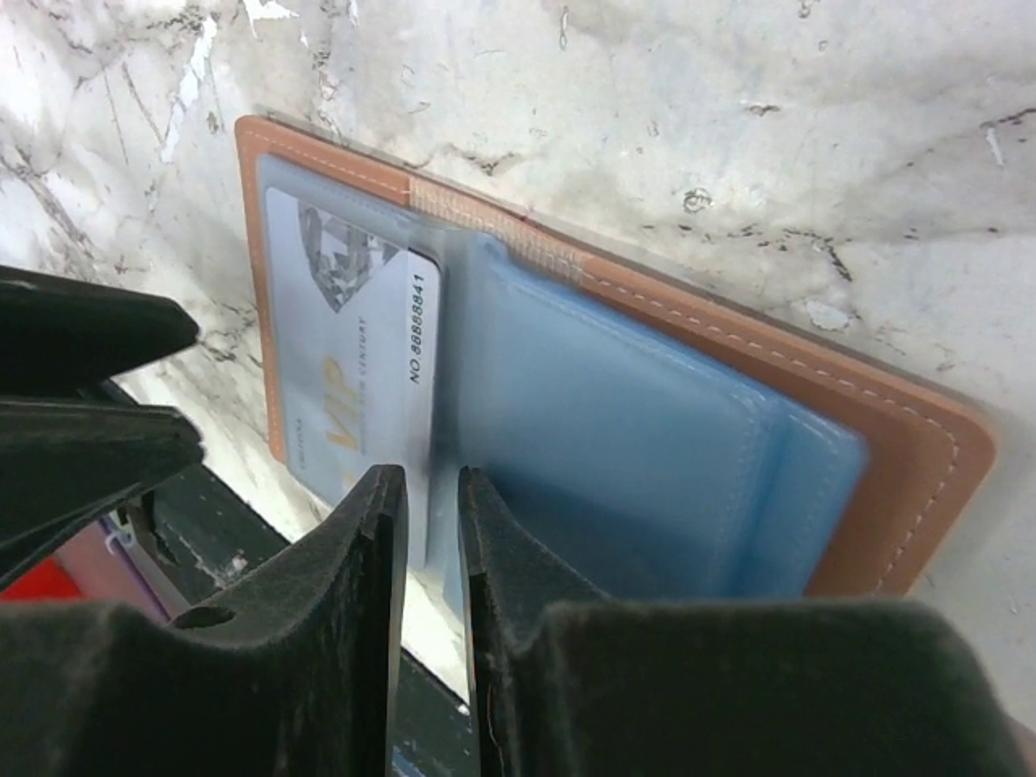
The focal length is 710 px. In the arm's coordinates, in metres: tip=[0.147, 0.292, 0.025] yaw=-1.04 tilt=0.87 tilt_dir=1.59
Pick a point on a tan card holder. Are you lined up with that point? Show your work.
Tan card holder: pixel (925, 433)
Where the gripper would land, going straight down: (449, 471)
Gap right in the image ≈ 0.080 m
Gap up in the image ≈ 0.041 m
Image right, in the arm's axes = (cos(yaw), sin(yaw)) = (cos(-1.04), sin(-1.04)) = (0.506, -0.862)
Image up, in the arm's axes = (-sin(yaw), cos(yaw)) = (0.862, 0.506)
Move = gap right × image right + gap up × image up = 0.080 × (0.506, -0.862) + 0.041 × (0.862, 0.506) = (0.076, -0.048) m
New position = tip + move = (0.147, 0.292) + (0.076, -0.048) = (0.223, 0.244) m
Length of the move = √(0.076² + (-0.048)²) = 0.090 m
Lined up (within 0.02 m)? 0.090 ≥ 0.02, so no
